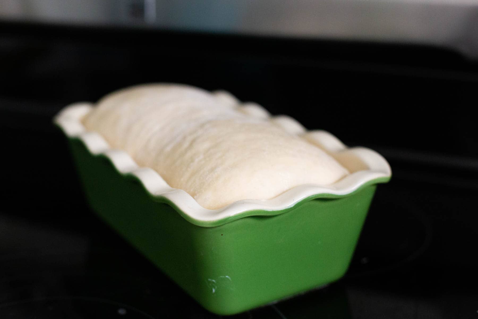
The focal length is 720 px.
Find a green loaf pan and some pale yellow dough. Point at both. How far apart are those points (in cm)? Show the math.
Green loaf pan: pixel (231, 232), depth: about 42.2 cm
Pale yellow dough: pixel (209, 143), depth: about 48.6 cm
Gap across the image: about 5.6 cm
Depth gap = 48.6 - 42.2 = 6.4 cm
Total distance = sqrt(gap across the image^2 + depth gap^2) = sqrt(5.6^2 + 6.4^2) = 8.5 cm
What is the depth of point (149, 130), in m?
0.535
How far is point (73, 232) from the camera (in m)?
0.580
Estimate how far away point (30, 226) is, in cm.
58.7
